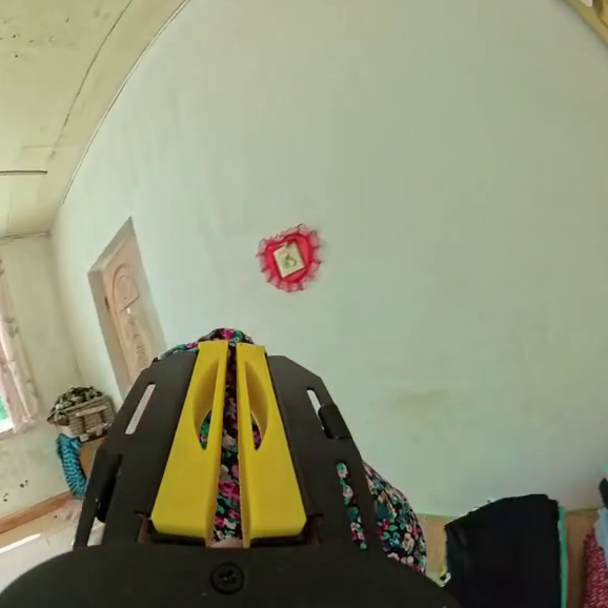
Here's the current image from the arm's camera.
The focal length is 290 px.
the depth at the spot at pixel [200, 157]?
A: 50 cm
B: 227 cm
C: 137 cm
D: 83 cm
C
How far is the spot at pixel [255, 155] from where the picture was taken?
A: 121 cm
B: 82 cm
C: 56 cm
A
If I'm looking through this camera, how far away is the spot at pixel [65, 377]?
A: 415 cm
B: 686 cm
C: 1136 cm
D: 251 cm
D
closer to camera: the spot at pixel [471, 402] or the spot at pixel [163, 124]?
A: the spot at pixel [163, 124]
B: the spot at pixel [471, 402]
B
The spot at pixel [468, 333] is it farther from camera than the spot at pixel [357, 419]?
A: Yes
B: No
B
